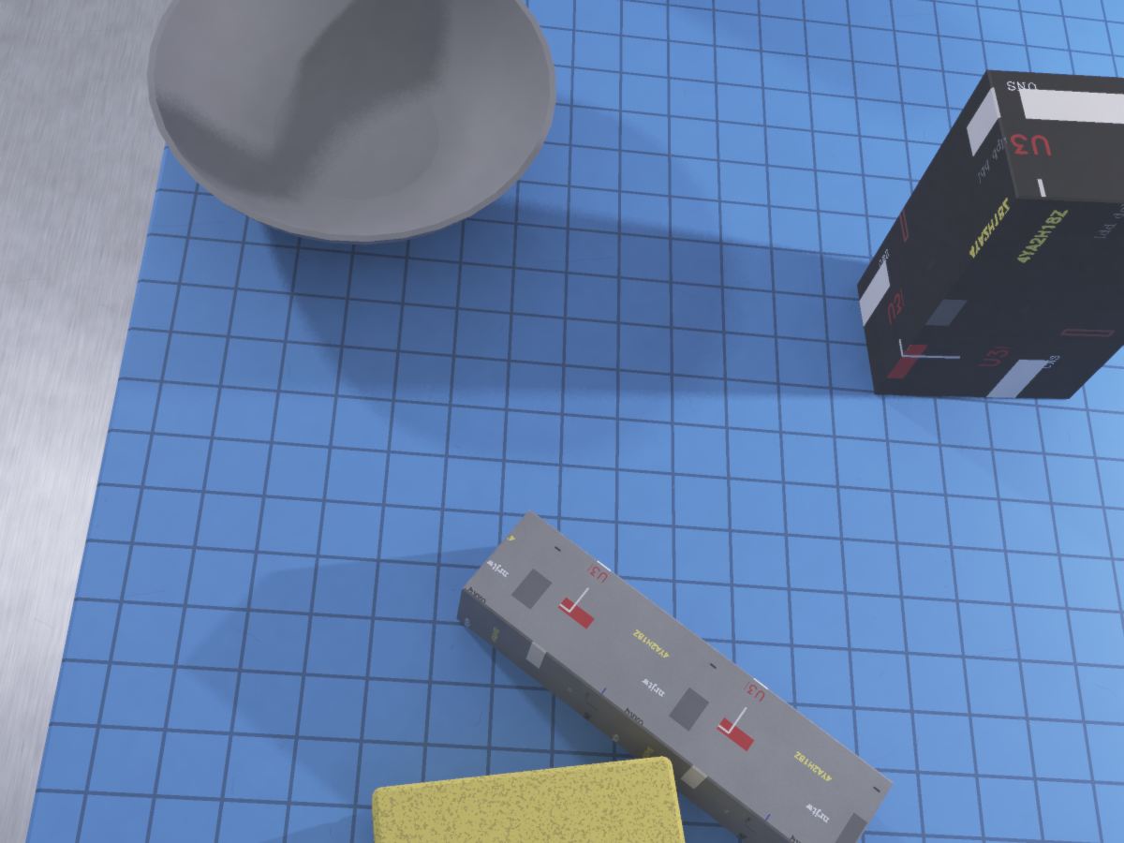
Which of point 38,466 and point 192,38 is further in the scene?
point 38,466

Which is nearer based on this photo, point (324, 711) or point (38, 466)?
point (324, 711)

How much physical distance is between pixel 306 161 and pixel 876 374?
0.938 feet

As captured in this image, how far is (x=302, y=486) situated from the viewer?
0.57 meters

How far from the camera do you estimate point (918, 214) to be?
1.886 ft

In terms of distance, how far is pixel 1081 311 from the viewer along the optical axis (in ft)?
1.84

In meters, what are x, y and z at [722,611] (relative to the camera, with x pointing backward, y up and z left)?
(-0.566, -0.080, -0.068)

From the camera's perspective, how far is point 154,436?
56.9 cm

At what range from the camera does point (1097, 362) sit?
0.60 metres

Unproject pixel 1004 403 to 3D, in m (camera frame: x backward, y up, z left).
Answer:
(-0.630, 0.009, -0.208)

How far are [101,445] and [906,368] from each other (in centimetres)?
104.2

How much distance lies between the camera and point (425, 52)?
0.67 metres

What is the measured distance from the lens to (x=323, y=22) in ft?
2.18

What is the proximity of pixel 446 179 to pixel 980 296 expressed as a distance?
253 mm

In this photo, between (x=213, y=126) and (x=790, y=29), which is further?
(x=790, y=29)

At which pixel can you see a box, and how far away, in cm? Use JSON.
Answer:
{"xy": [1007, 247], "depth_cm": 51.4}

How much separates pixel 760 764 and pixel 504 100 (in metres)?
0.33

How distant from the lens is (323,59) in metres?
0.66
